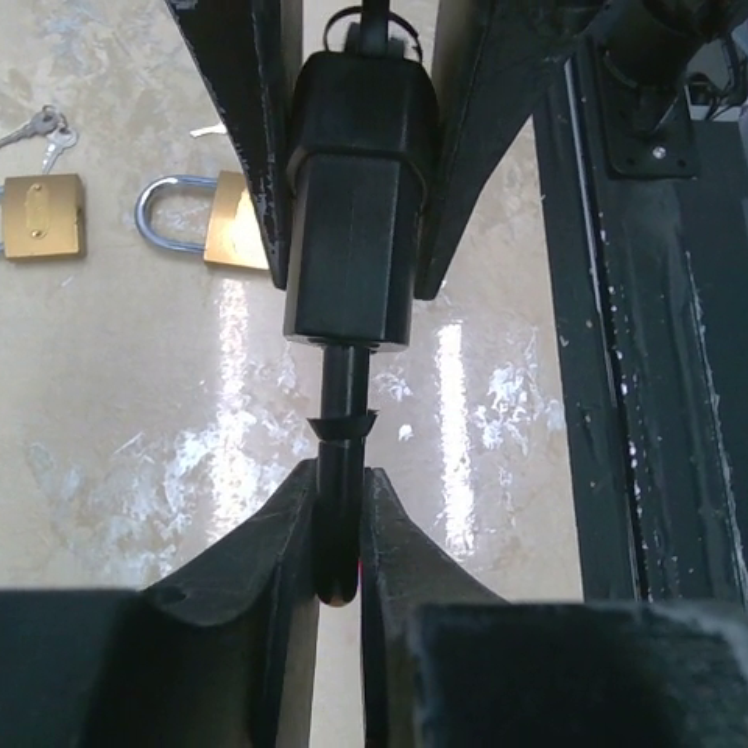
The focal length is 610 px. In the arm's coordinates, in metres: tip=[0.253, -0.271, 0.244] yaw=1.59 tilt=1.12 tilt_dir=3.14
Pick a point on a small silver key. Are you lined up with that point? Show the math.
Small silver key: at (49, 117)
Where the gripper would land if it went straight down: (342, 479)
Gap right in the image ≈ -0.203 m
Gap up in the image ≈ 0.270 m
Image right, in the arm's axes = (cos(yaw), sin(yaw)) = (cos(1.59), sin(1.59)) = (-0.019, 1.000)
Image up, in the arm's axes = (-sin(yaw), cos(yaw)) = (-1.000, -0.019)
Move = gap right × image right + gap up × image up = -0.203 × (-0.019, 1.000) + 0.270 × (-1.000, -0.019) = (-0.266, -0.208) m
Goal = tip + move = (0.253, -0.271) + (-0.266, -0.208) = (-0.013, -0.479) m
Distance to move = √((-0.266)² + (-0.208)²) = 0.338 m
Lined up (within 0.02 m)? 0.338 ≥ 0.02, so no
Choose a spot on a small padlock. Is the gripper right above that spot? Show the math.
Small padlock: at (42, 206)
Where the gripper would land if it went straight down: (342, 479)
Gap right in the image ≈ -0.191 m
Gap up in the image ≈ 0.194 m
Image right, in the arm's axes = (cos(yaw), sin(yaw)) = (cos(1.59), sin(1.59)) = (-0.019, 1.000)
Image up, in the arm's axes = (-sin(yaw), cos(yaw)) = (-1.000, -0.019)
Move = gap right × image right + gap up × image up = -0.191 × (-0.019, 1.000) + 0.194 × (-1.000, -0.019) = (-0.190, -0.195) m
Goal = tip + move = (0.253, -0.271) + (-0.190, -0.195) = (0.063, -0.466) m
Distance to move = √((-0.190)² + (-0.195)²) = 0.272 m
Lined up (within 0.02 m)? 0.272 ≥ 0.02, so no
